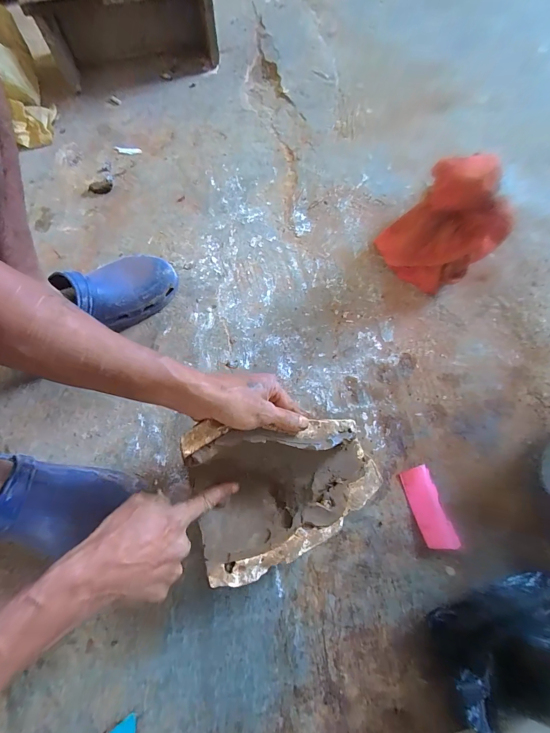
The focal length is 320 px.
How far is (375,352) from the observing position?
0.521 meters

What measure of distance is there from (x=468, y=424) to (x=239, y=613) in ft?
1.367

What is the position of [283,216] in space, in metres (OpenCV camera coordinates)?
(0.017, -0.294, 0.619)

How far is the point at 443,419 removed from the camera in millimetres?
480

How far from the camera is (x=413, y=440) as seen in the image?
47.3cm

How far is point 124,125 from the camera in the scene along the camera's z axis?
701 millimetres

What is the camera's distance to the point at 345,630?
15.73 inches

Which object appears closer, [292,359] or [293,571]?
[293,571]

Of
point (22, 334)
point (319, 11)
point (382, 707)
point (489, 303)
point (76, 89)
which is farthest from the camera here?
point (319, 11)

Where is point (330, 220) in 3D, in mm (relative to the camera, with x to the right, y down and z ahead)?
(107, -283, 611)

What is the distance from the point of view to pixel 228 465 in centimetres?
42.0

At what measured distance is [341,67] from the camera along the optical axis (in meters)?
0.724

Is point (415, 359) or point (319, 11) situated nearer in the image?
point (415, 359)

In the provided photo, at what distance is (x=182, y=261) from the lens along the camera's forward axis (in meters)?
0.584

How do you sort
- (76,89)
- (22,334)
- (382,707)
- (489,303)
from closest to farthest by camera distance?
(22,334), (382,707), (489,303), (76,89)

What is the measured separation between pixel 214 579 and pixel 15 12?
45.05 inches

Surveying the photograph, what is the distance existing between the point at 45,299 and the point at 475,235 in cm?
55.5

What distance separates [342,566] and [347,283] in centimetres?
44.4

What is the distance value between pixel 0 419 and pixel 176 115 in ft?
2.357

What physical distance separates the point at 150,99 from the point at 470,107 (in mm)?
719

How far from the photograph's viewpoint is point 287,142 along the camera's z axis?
2.218 feet

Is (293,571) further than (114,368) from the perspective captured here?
Yes

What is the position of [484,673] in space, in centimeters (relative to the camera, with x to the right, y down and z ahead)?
(23.2, 33.9, 34.7)
